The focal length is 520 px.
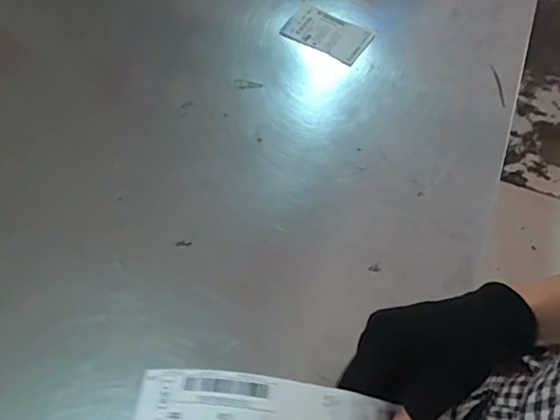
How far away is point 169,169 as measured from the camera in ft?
2.30

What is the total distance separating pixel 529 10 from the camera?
0.80m

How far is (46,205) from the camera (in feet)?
2.34

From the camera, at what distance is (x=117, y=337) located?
60.0 cm

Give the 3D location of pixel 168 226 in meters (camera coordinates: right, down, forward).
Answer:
(-0.140, 0.019, 0.656)

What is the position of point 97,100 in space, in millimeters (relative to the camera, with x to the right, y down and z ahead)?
(-272, -165, 769)

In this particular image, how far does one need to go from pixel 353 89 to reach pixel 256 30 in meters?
0.20

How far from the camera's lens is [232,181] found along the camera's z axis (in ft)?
2.29

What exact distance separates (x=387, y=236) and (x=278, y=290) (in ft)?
0.50

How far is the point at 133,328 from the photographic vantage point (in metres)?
0.60

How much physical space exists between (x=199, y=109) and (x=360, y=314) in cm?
36.1

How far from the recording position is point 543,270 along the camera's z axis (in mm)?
1399

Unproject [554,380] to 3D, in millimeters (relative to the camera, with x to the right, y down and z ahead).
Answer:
(146, 90, 289)

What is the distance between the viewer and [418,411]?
347 mm

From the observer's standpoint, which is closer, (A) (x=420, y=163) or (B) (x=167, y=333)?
(B) (x=167, y=333)

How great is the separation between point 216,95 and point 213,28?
17.2 cm

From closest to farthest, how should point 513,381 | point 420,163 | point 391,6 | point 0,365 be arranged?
point 513,381, point 0,365, point 420,163, point 391,6

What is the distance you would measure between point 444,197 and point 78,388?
0.49 meters

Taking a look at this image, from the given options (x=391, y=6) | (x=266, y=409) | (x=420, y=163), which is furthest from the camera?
(x=391, y=6)

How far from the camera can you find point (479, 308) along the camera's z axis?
0.36 m

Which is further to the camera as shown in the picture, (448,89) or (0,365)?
(448,89)

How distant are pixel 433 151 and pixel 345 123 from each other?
0.13m

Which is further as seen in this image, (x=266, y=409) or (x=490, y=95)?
(x=490, y=95)
